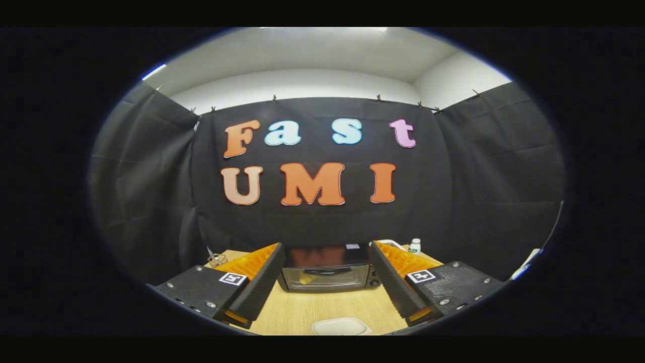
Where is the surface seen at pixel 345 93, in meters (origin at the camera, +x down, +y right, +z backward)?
(-1.041, 0.183, -1.319)

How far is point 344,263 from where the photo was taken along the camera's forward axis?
0.559 metres

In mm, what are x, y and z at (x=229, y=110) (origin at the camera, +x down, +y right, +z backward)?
(-661, -722, -937)

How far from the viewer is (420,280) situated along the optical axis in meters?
0.066

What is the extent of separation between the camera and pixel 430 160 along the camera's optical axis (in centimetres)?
96.6

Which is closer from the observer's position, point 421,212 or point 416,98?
point 421,212

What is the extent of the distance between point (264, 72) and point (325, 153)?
1.353 metres

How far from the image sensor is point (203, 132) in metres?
0.891

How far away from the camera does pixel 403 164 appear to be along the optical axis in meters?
0.964

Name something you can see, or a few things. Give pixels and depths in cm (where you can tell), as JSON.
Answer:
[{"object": "wooden table", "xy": [302, 312]}, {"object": "white dish", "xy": [340, 326]}, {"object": "green cap", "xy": [414, 245]}, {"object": "black toaster oven", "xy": [327, 269], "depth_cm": 52.6}]

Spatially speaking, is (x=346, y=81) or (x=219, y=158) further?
(x=346, y=81)

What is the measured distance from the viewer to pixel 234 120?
94.0cm

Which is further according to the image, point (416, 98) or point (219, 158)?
point (416, 98)

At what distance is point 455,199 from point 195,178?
1.867 meters

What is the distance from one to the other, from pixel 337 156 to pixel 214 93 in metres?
1.593

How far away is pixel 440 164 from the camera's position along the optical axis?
37.76 inches

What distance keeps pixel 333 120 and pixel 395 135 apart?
1.387ft

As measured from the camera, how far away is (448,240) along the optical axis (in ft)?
3.048
